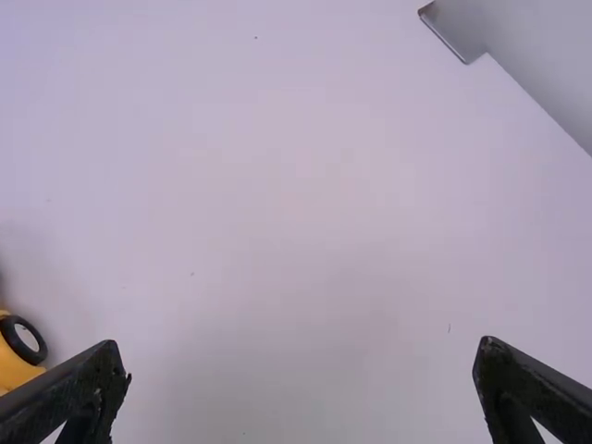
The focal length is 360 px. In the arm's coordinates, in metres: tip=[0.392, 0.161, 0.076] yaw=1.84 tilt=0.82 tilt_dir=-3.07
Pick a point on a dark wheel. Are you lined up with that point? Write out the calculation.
Dark wheel: pixel (23, 338)
Going straight down, the gripper lands at: (258, 358)
Gap right in the image ≈ -0.112 m
Gap up in the image ≈ 0.009 m
Image right, in the arm's axes = (cos(yaw), sin(yaw)) = (cos(1.84), sin(1.84)) = (-0.266, 0.964)
Image up, in the arm's axes = (-sin(yaw), cos(yaw)) = (-0.964, -0.266)
Move = gap right × image right + gap up × image up = -0.112 × (-0.266, 0.964) + 0.009 × (-0.964, -0.266) = (0.021, -0.110) m
Goal = tip + move = (0.392, 0.161) + (0.021, -0.110) = (0.413, 0.051) m
Length of the move = √(0.021² + (-0.110)²) = 0.112 m
Lined up (within 0.02 m)? 0.112 ≥ 0.02, so no
